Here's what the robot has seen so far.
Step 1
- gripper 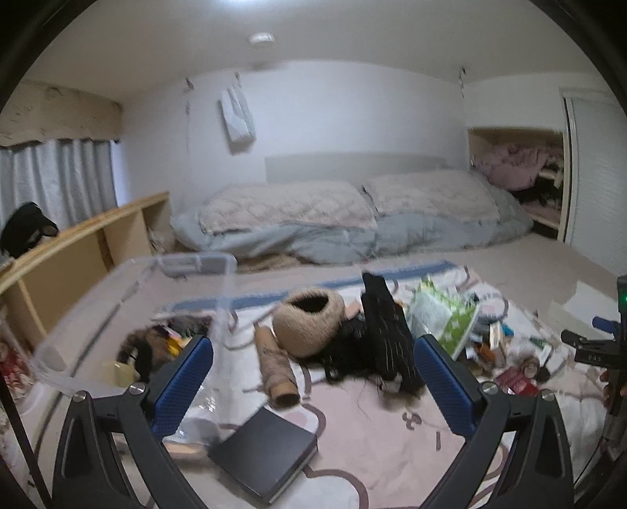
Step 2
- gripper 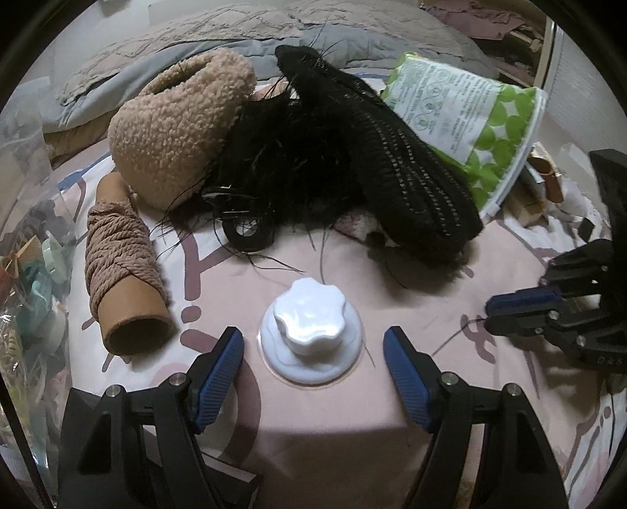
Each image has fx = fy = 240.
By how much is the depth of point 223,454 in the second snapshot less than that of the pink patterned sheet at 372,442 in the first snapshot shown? 179 mm
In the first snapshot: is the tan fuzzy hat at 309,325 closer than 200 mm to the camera no
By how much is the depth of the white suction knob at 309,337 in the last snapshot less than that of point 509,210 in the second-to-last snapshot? 825 mm
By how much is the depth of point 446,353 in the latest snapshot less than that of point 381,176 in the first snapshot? 1018 mm
